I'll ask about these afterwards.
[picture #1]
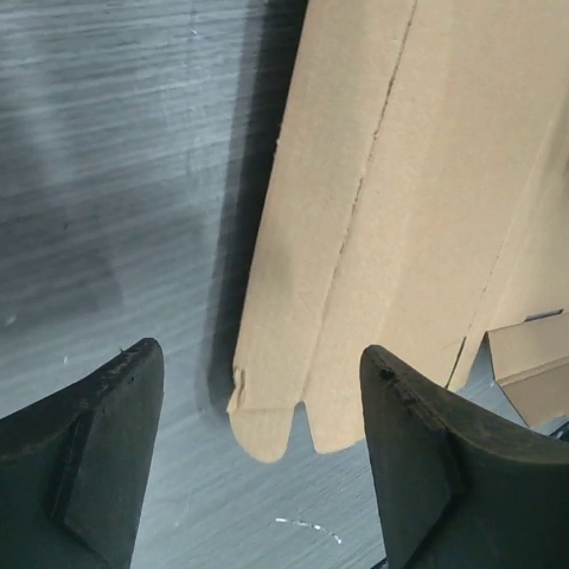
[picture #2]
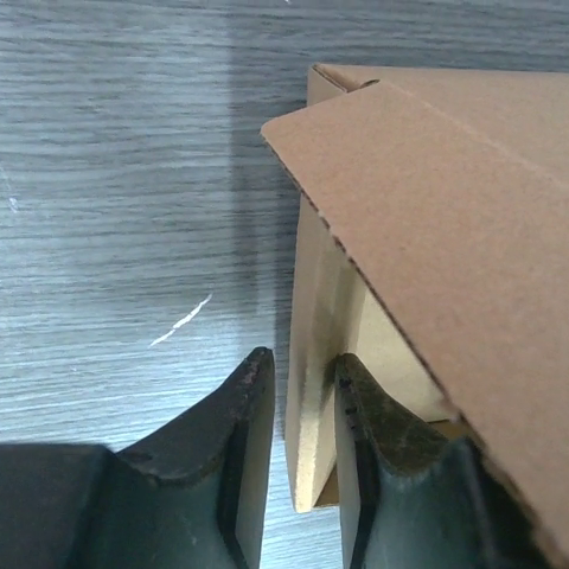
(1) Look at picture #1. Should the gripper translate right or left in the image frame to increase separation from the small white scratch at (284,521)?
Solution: left
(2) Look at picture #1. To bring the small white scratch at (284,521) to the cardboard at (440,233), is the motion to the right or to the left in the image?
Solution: right
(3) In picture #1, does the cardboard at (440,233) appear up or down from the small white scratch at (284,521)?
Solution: up
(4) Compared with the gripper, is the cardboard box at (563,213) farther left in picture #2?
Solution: No
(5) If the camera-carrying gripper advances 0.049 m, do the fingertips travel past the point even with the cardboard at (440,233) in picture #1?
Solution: No
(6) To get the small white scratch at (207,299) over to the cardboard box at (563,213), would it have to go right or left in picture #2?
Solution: right
